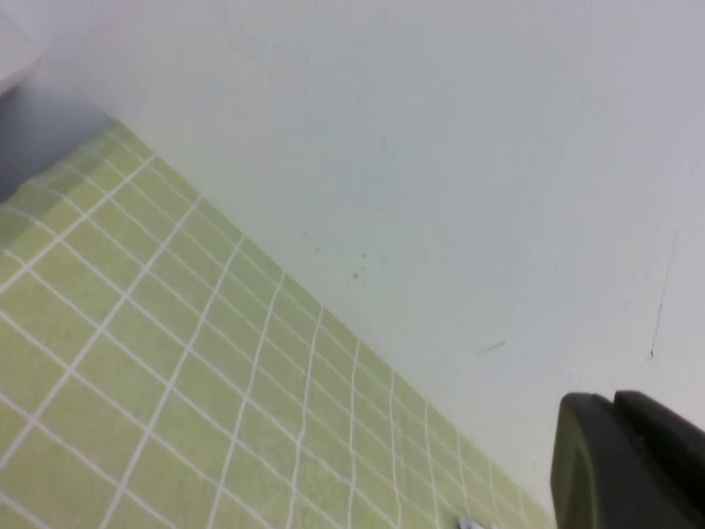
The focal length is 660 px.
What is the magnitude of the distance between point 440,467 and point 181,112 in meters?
0.375

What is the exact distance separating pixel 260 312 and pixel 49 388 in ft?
0.760

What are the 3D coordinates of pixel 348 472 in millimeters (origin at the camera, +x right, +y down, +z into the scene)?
(0, 142, 475)

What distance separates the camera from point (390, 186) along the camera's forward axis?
57.5cm

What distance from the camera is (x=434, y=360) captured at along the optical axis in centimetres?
64.9

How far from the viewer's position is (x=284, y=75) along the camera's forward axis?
53.6cm

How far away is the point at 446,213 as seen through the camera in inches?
22.95

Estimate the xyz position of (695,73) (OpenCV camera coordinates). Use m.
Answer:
(0.271, -0.156, 0.524)

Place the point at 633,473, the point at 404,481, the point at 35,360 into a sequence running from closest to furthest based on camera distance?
the point at 633,473 → the point at 35,360 → the point at 404,481

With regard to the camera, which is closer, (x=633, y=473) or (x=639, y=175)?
(x=633, y=473)

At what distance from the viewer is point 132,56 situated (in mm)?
533

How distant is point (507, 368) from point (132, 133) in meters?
0.406

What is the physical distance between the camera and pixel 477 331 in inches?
24.93

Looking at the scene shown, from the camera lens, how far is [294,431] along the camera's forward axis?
46.0 centimetres

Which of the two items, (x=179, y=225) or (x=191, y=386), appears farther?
(x=179, y=225)

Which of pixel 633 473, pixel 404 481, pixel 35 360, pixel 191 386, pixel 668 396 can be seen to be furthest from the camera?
pixel 668 396

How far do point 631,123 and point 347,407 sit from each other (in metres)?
0.325

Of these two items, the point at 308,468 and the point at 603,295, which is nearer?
the point at 308,468

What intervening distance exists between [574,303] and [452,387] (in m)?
0.143

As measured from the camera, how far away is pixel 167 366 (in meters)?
0.398

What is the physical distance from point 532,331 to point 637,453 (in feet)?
1.838

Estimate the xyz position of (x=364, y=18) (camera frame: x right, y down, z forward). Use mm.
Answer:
(12, -195, 513)

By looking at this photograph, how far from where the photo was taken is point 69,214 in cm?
42.3
